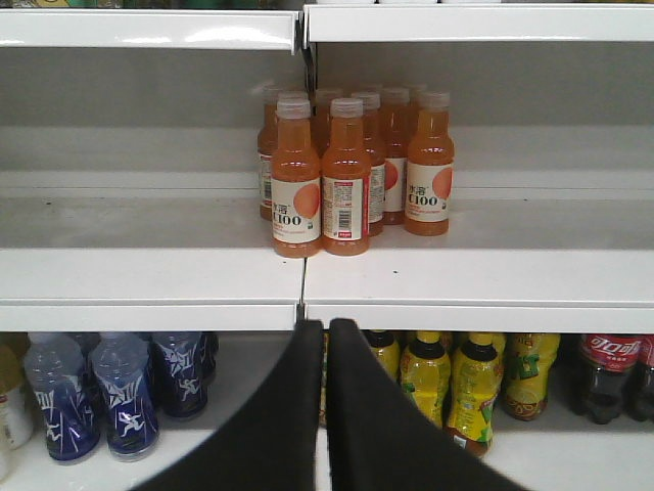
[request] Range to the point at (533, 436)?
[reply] 76.7 cm
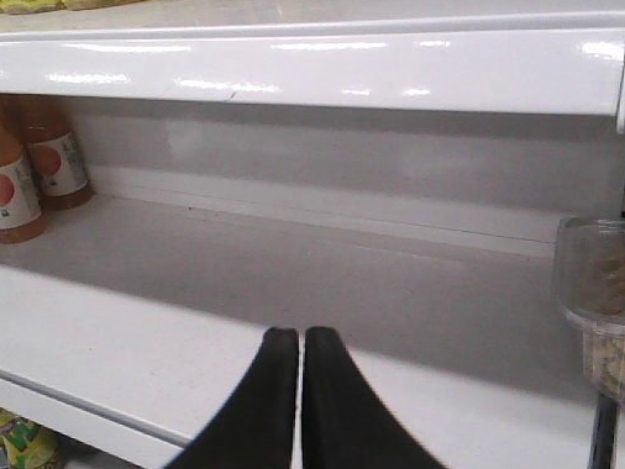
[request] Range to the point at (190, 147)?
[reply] 78.4 cm
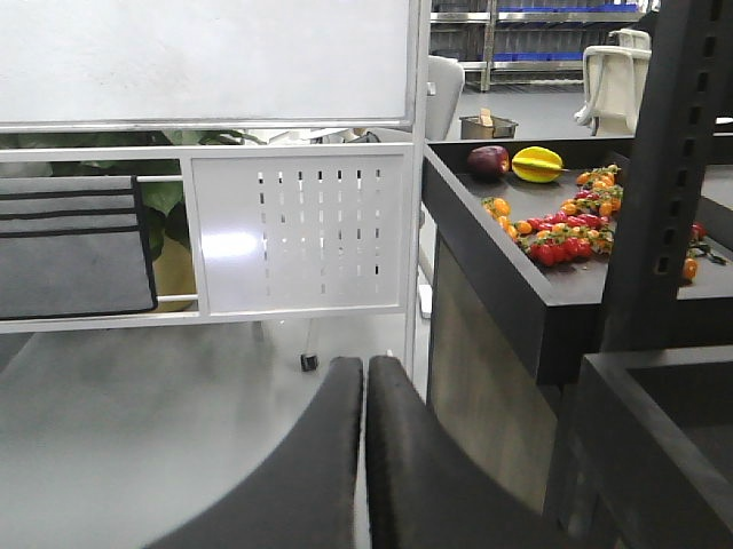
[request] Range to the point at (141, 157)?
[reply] 105.8 cm
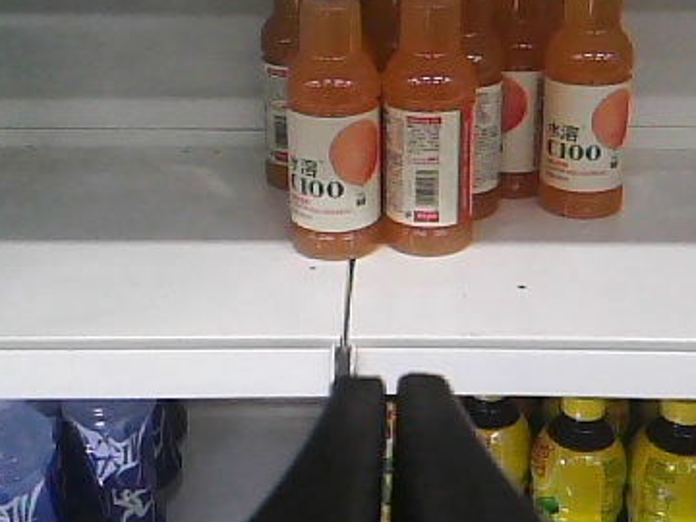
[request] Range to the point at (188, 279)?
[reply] 64.0 cm
